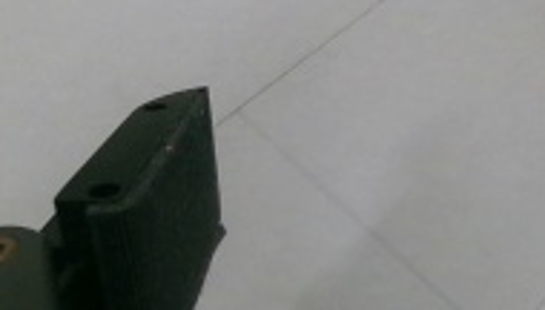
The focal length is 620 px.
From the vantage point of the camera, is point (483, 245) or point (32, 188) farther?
point (32, 188)

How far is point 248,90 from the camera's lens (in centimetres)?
18.0

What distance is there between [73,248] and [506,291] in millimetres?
104

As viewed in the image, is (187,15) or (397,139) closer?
(397,139)

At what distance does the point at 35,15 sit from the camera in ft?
0.661

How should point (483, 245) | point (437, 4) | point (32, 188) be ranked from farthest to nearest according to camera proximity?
point (437, 4)
point (32, 188)
point (483, 245)

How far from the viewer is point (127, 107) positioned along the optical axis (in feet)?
0.591

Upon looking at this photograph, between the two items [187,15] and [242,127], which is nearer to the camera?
[242,127]

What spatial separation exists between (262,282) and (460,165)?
0.060m

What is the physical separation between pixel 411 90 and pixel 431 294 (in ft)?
0.199

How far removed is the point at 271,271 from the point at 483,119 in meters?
0.072

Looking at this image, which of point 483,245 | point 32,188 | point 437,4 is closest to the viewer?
point 483,245

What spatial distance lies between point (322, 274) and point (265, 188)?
2.8 centimetres

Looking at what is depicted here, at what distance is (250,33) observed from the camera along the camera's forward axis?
0.627 ft

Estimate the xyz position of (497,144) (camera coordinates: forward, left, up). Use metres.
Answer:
(0.163, -0.061, 0.003)

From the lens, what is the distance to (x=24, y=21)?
0.659 ft

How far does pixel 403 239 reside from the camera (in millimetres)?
151

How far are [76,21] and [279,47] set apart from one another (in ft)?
0.205

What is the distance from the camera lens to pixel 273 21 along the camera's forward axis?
193 mm

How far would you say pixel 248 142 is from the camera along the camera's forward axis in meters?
0.170

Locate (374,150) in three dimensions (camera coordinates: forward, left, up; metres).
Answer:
(0.165, -0.028, 0.001)

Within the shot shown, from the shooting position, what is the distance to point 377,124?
0.170 metres

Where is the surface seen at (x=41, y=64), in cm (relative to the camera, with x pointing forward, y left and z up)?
(19.1, 6.5, 2.6)
